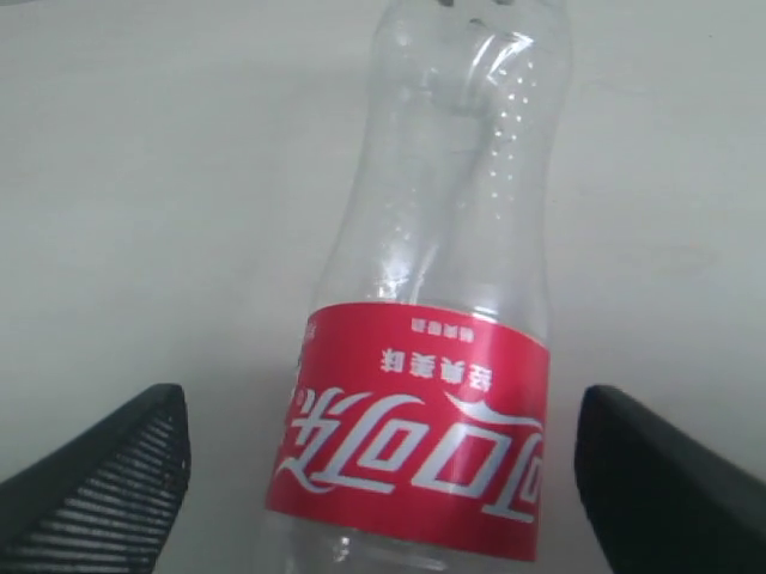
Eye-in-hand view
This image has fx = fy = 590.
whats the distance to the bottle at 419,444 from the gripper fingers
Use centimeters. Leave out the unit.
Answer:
0.7
